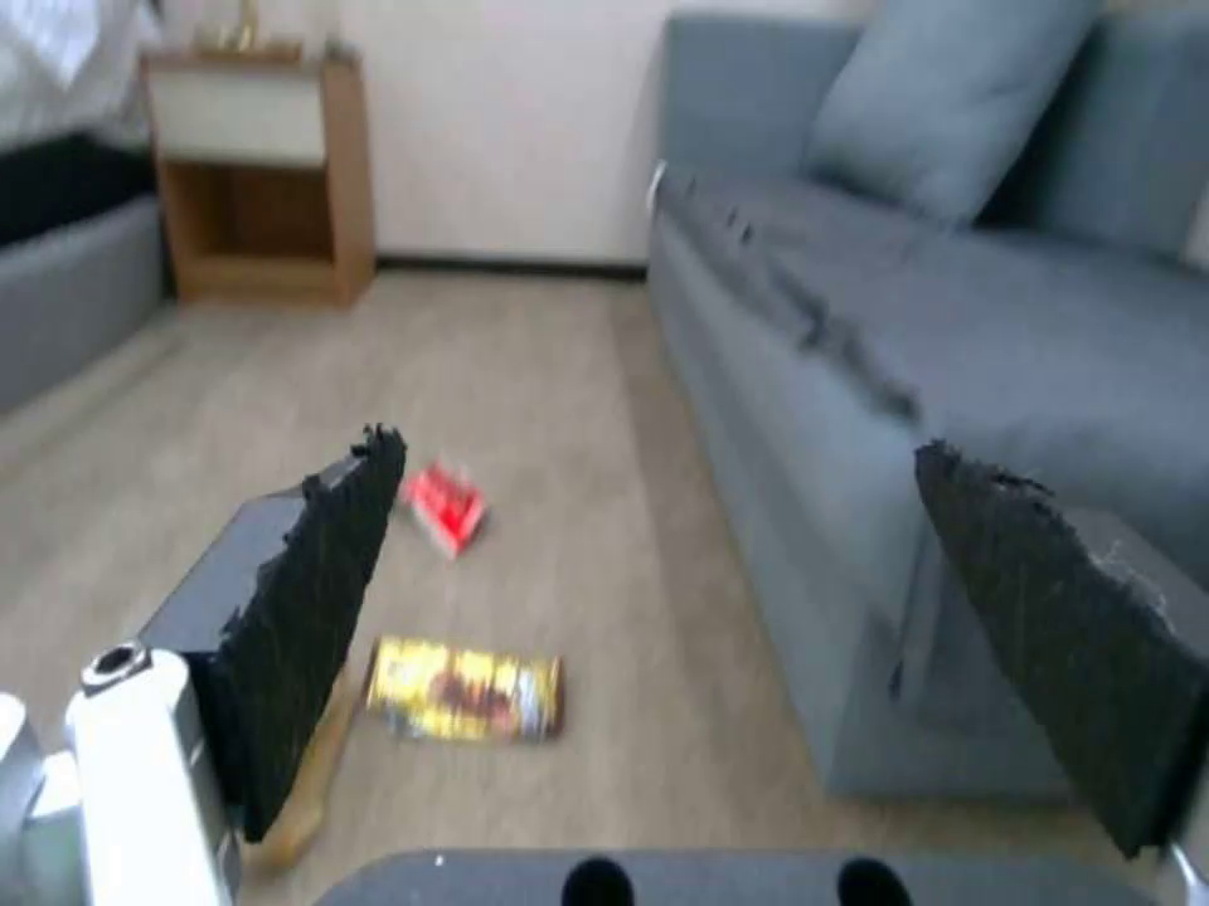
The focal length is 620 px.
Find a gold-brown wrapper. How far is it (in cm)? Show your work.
Position in the image: (435, 690)
Endpoints: (367, 681), (562, 707)
Apparent size = sqrt((562 - 367)**2 + (707 - 681)**2) = 197 px
Actual size ~ 21.1 cm
Distance from the camera = focal length * actual size / apparent size = 620 * 21.1 / 197 = 66.4 cm
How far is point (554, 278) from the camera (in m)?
1.894
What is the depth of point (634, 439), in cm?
115.0
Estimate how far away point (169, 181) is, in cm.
143.4
